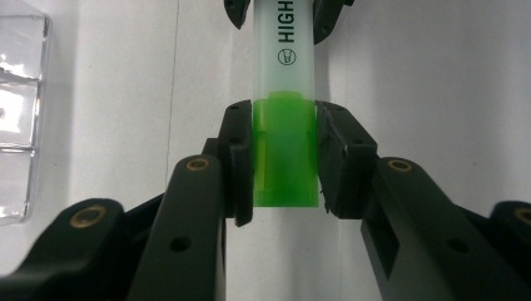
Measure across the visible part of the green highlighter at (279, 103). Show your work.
Real span ≈ 2.0 cm
Edge pixels: (253, 104), (313, 102)
Apparent span = √((313 − 253)² + (104 − 102)²) = 60 px
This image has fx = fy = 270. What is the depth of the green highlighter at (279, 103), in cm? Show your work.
Distance = focal length × real span ÷ apparent span = 270 × 2.0 ÷ 60 = 9.0 cm
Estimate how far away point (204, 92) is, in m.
0.146
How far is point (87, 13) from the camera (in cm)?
16.2
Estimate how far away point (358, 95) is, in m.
0.132
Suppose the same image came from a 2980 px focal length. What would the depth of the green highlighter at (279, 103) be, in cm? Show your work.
Distance = focal length × real span ÷ apparent span = 2980 × 2.0 ÷ 60 = 99.3 cm
